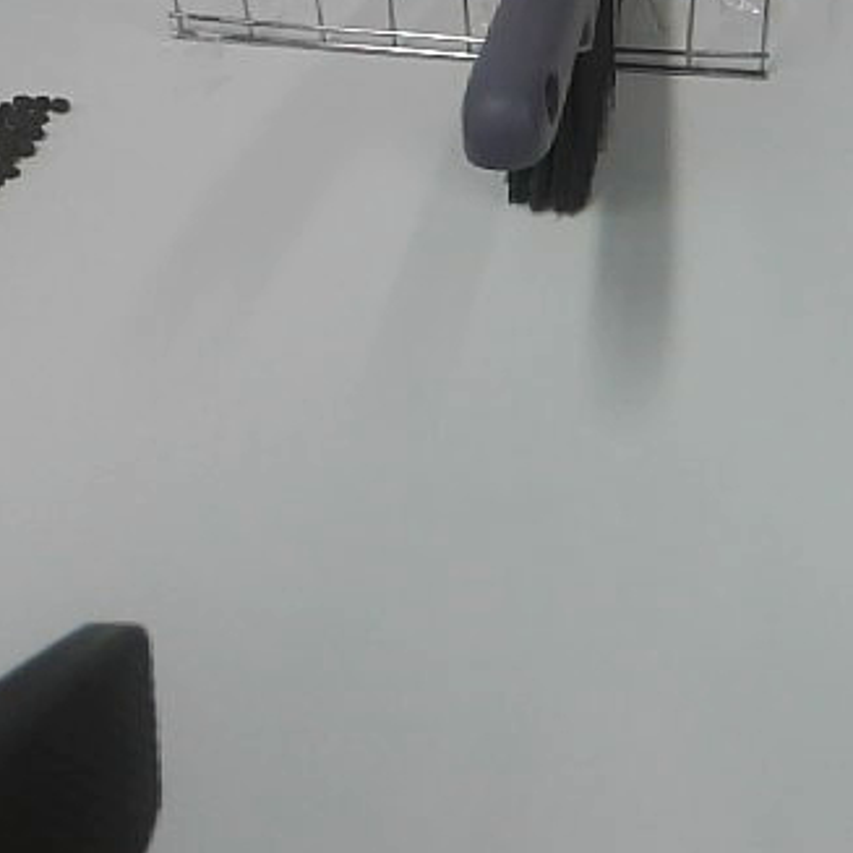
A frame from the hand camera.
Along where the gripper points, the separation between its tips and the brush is 0.36 metres.
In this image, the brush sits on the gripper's left.
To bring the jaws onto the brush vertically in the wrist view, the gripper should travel 0.03 metres up.
